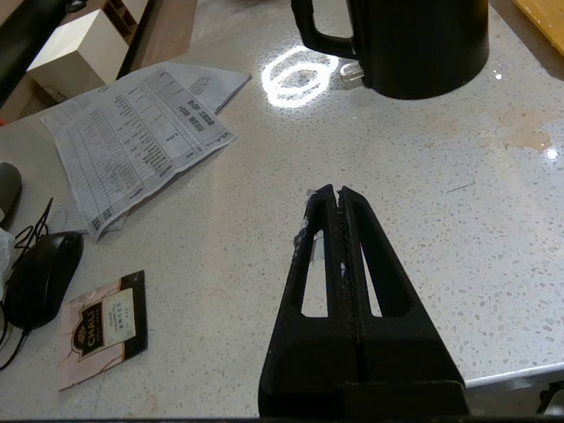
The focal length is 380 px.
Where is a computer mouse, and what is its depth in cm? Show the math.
Pixel: (38, 282)
Endpoints: (19, 328), (59, 233)
Apparent size = √((59 − 19)² + (328 − 233)²) = 103 px
Physical size ≈ 10.5 cm
Depth = focal length × physical size ÷ apparent size = 380 × 10.5 ÷ 103 = 38.7 cm
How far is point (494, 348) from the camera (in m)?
0.246
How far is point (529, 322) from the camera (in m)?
0.248
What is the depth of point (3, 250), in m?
0.396
